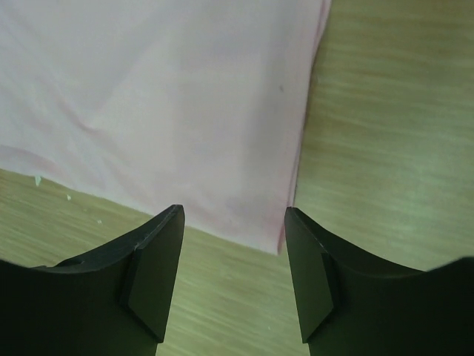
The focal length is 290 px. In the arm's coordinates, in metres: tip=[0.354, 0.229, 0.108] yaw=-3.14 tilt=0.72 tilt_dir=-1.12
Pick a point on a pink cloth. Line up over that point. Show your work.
Pink cloth: pixel (149, 105)
Spot straight below the gripper: (274, 175)
Offset right in the image ≈ -0.113 m
Offset up in the image ≈ 0.053 m
Image right, in the arm's axes = (cos(yaw), sin(yaw)) = (cos(-3.14), sin(-3.14)) = (-1.000, -0.002)
Image up, in the arm's axes = (-sin(yaw), cos(yaw)) = (0.002, -1.000)
Move = offset right × image right + offset up × image up = -0.113 × (-1.000, -0.002) + 0.053 × (0.002, -1.000) = (0.113, -0.053) m
Target = tip + move = (0.354, 0.229) + (0.113, -0.053) = (0.467, 0.176) m
Distance to move = √(0.113² + (-0.053)²) = 0.125 m
Lined up already (within 0.02 m)? 0.125 ≥ 0.02, so no
